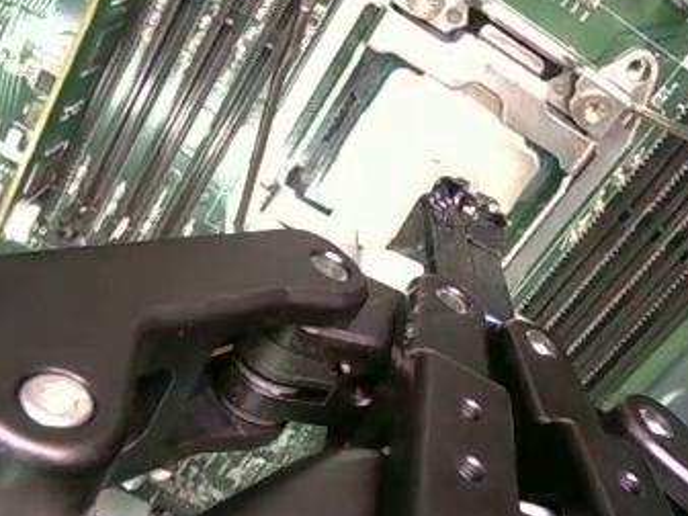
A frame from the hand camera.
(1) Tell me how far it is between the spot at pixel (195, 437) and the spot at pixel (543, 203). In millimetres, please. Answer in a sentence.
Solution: A straight line from the spot at pixel (195, 437) to the spot at pixel (543, 203) would be 124 mm long.
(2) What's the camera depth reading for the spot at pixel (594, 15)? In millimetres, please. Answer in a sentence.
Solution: The camera depth at the spot at pixel (594, 15) is 181 mm.
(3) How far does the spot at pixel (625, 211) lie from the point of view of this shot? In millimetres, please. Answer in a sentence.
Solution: The range from the camera to the spot at pixel (625, 211) is 198 mm.
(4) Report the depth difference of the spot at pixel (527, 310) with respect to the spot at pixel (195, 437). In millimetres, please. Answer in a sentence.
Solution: Relative to the spot at pixel (195, 437), the spot at pixel (527, 310) is further back by 112 mm.
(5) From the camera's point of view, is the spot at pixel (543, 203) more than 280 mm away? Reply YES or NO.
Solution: NO
